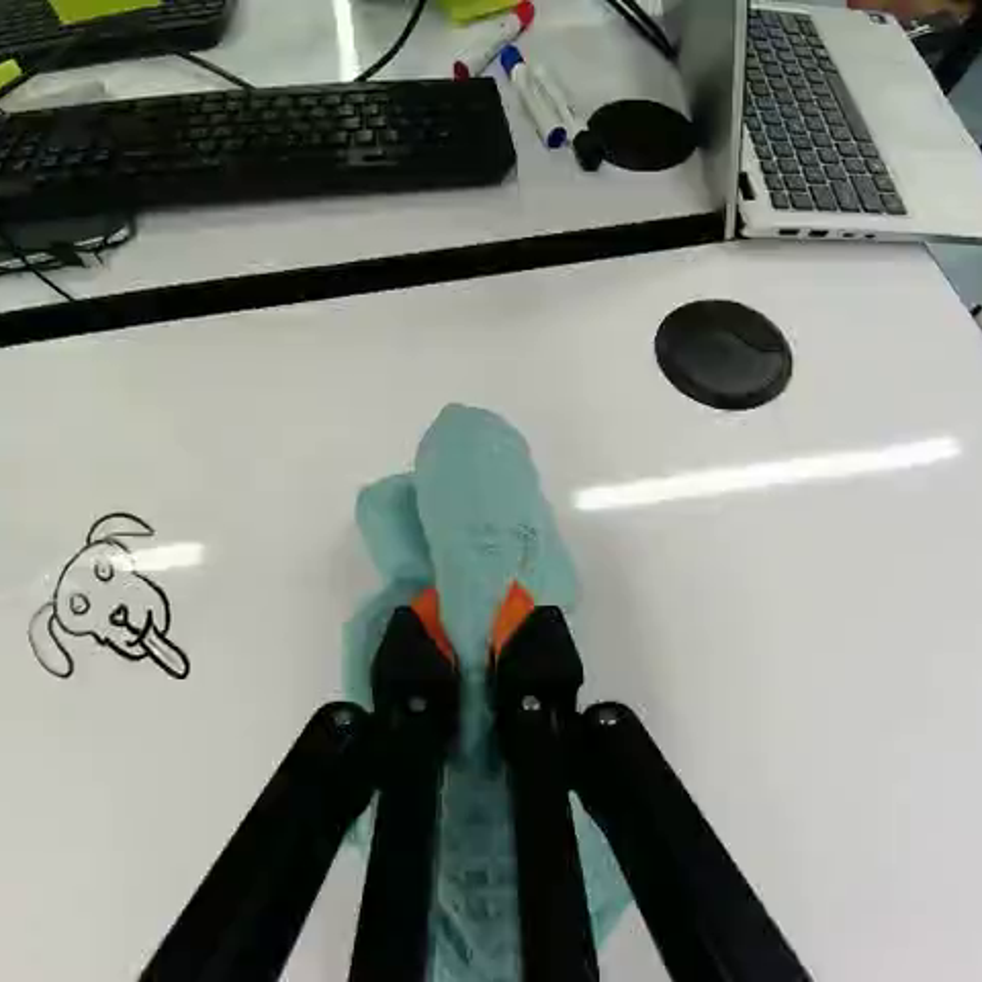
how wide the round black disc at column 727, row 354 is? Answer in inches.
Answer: 3.7 in
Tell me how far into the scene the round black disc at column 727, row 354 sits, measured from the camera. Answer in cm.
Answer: 32.8 cm
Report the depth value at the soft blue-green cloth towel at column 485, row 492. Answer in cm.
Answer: 16.4 cm
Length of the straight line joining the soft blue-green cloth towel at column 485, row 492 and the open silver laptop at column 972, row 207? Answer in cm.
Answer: 47.7 cm
